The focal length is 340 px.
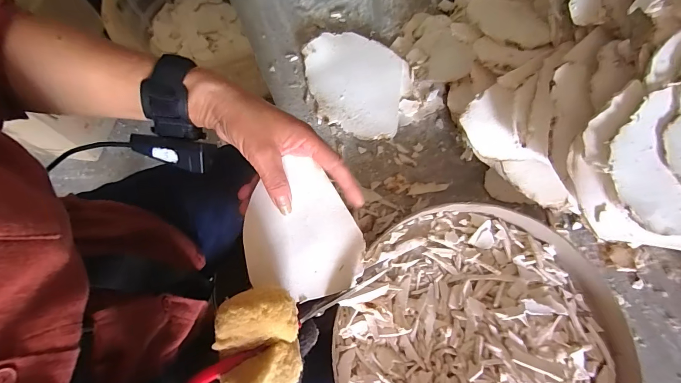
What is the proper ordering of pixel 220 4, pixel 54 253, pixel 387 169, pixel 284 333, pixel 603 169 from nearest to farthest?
pixel 54 253
pixel 284 333
pixel 603 169
pixel 387 169
pixel 220 4

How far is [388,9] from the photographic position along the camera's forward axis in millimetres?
528

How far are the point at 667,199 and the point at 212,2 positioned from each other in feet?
4.007

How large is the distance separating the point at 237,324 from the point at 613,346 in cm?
39.8

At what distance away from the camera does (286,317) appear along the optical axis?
24.1cm

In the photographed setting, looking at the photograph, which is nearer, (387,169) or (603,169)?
(603,169)

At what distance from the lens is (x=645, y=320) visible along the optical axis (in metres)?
0.395

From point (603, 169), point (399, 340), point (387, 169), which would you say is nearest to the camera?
point (603, 169)

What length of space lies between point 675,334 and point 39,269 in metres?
0.602

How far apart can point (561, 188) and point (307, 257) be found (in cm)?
29.2

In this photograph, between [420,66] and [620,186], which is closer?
[620,186]

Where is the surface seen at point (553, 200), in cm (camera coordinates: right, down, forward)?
(23.9, 1.0, 37.9)

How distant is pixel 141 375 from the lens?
0.954ft

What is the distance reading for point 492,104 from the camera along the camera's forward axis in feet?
1.252

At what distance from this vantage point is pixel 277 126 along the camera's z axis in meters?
0.289

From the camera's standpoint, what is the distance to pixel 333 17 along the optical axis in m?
0.518

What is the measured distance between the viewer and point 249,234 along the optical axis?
0.308 metres

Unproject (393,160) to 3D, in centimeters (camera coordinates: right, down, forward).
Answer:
(7.0, -4.1, 44.7)

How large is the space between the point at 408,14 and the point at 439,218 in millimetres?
332

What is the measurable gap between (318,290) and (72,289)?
0.572ft

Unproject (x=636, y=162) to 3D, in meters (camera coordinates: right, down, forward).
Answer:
(0.235, -0.023, 0.269)

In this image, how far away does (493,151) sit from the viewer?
38.6 cm

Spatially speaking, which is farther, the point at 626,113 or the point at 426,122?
the point at 426,122
